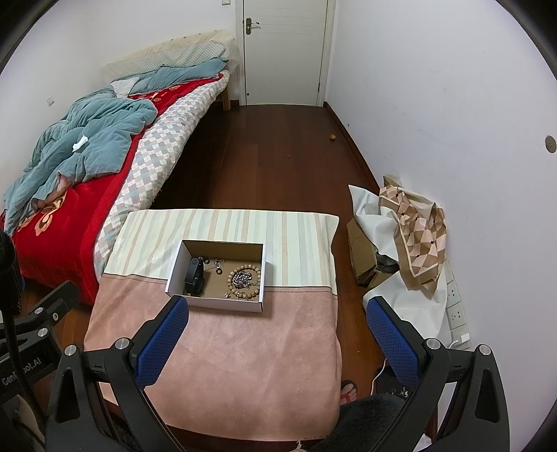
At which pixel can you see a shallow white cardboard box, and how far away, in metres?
(216,303), 0.368 metres

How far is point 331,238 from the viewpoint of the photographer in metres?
0.563

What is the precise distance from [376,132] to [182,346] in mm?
1396

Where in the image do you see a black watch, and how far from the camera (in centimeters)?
(193, 275), 39.0 centimeters

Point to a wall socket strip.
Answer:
(456,306)

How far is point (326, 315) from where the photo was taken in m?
0.403

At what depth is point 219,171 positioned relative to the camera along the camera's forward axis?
52.35 inches

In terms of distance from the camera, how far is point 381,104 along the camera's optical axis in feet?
3.193

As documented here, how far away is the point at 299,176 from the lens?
4.323ft

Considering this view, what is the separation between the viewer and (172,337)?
0.265 ft

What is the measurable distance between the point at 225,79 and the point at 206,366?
74.94 inches

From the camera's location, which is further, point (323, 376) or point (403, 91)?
point (403, 91)

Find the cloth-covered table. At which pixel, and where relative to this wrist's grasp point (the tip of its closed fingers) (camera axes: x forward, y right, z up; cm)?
(243,347), offset (23.2, -6.4, -17.3)

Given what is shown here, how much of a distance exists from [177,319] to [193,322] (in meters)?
0.345

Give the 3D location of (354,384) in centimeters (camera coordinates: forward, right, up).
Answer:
(63.5, 29.6, -56.3)

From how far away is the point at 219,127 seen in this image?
5.616ft

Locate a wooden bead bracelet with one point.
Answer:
(245, 280)

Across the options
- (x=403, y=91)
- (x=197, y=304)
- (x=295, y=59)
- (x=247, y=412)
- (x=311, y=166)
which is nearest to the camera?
(x=247, y=412)

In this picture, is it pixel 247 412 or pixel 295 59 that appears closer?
pixel 247 412

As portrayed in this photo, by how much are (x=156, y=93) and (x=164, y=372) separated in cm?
178.6

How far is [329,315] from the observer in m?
0.403

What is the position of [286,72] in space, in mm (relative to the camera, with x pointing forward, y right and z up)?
(1729, 98, 1684)
